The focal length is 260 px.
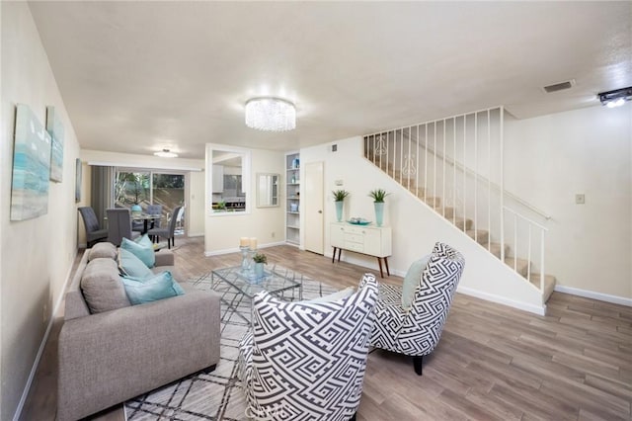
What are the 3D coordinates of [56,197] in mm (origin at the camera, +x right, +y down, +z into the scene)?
(-2806, -144, 2852)

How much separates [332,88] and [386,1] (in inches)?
47.8

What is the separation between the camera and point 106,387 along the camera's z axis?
4.98 ft

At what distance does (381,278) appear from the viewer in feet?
13.8

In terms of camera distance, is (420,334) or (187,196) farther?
(187,196)

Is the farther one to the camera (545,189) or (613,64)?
(545,189)

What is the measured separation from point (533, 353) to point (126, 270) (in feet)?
11.3

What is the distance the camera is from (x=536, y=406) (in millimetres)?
1654

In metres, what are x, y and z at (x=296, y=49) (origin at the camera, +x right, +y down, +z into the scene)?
(-0.14, -1.21, 1.98)

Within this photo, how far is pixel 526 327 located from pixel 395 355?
59.6 inches

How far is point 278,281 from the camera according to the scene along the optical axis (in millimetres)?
2957

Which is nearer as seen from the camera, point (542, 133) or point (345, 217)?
point (542, 133)

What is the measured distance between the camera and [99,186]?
679cm

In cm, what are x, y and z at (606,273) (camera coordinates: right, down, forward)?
(361, 78, 327)

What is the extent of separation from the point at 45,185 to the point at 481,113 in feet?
16.6

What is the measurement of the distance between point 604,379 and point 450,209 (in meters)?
2.55

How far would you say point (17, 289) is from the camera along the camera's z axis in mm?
1537

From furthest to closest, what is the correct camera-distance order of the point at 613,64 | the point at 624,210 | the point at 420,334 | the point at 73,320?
the point at 624,210
the point at 613,64
the point at 420,334
the point at 73,320

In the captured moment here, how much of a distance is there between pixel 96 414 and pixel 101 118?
148 inches

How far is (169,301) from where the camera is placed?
5.84ft

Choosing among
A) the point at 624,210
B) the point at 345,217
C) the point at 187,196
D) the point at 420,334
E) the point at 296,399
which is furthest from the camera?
the point at 187,196

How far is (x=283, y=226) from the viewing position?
6.94 m

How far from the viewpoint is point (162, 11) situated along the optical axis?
5.18ft
